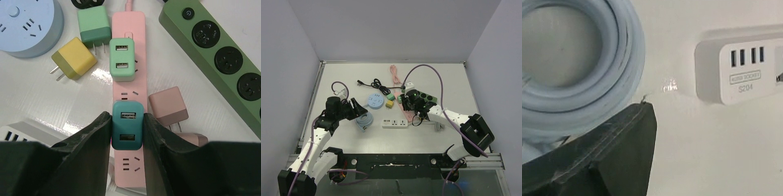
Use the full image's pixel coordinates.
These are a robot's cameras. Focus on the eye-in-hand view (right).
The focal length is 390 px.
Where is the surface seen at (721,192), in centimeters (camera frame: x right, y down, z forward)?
(6.2, 8.4, 34.9)

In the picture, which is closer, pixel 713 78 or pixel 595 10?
pixel 595 10

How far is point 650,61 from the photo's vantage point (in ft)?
0.961

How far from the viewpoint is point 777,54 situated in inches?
12.49

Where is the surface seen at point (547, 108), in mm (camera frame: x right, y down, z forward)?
(-54, 5, 219)

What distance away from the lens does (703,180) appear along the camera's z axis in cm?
33.7

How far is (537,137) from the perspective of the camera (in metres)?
0.230

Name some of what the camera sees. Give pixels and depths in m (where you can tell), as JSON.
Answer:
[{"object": "coiled pale-blue cable", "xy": [529, 65]}, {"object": "white power strip", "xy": [767, 65], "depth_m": 0.313}]

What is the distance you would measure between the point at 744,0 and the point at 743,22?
0.063 feet

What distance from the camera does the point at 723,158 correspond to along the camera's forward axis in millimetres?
345

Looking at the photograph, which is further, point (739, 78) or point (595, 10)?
point (739, 78)

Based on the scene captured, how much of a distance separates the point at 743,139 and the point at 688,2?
137 millimetres

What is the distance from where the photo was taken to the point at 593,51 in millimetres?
267

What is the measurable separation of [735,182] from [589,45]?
187 millimetres

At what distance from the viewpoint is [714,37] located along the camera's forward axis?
31.8 cm

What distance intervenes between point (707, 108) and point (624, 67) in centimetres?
12.2

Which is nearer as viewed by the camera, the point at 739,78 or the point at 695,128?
the point at 739,78

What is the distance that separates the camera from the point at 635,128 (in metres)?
0.126
